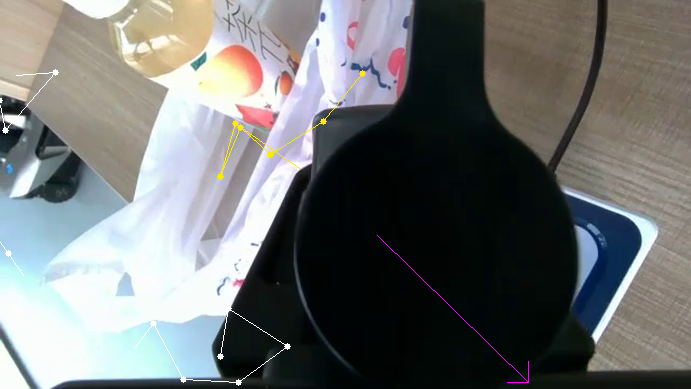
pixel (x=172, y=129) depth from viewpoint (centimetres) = 31
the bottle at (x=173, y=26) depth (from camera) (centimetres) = 19
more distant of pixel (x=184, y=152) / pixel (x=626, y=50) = pixel (x=184, y=152)
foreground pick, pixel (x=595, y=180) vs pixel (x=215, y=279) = pixel (x=595, y=180)
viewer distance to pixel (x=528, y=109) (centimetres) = 24
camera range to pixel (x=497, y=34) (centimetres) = 25
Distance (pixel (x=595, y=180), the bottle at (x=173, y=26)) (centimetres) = 26
